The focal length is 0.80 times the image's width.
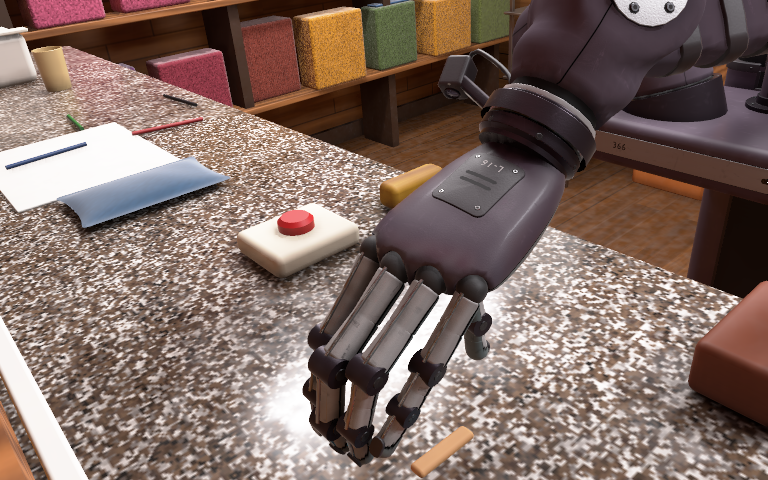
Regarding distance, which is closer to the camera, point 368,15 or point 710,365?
point 710,365

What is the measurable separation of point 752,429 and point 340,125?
345.8cm

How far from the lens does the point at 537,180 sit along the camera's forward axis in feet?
1.036

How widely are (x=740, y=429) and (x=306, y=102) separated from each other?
332.3 centimetres

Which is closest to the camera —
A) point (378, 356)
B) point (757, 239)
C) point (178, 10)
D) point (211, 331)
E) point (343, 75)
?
point (378, 356)

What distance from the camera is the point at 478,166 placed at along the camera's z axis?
0.324 meters

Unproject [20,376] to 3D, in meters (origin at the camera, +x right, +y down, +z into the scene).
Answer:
(-0.147, 0.055, 0.248)

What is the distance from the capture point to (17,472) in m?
0.308

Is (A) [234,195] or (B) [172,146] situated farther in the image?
(B) [172,146]

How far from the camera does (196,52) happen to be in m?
2.775

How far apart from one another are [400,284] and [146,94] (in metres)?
1.345

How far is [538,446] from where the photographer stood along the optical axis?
0.462m

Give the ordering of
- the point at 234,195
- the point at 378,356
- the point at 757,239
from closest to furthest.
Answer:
the point at 378,356, the point at 234,195, the point at 757,239

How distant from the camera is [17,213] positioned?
91.0cm

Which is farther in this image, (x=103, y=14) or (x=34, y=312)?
(x=103, y=14)

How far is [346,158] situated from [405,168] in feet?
7.788

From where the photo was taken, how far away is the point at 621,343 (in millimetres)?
558

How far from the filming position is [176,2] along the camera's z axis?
2589 millimetres

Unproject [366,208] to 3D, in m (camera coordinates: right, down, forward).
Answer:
(-0.024, -0.043, 0.839)

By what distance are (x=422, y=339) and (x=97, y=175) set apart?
27.29 inches

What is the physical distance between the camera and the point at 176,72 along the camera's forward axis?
266.6 centimetres

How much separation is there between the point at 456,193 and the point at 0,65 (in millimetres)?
1701

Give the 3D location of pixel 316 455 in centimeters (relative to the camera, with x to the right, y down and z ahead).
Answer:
(-5.2, 16.5, 47.0)
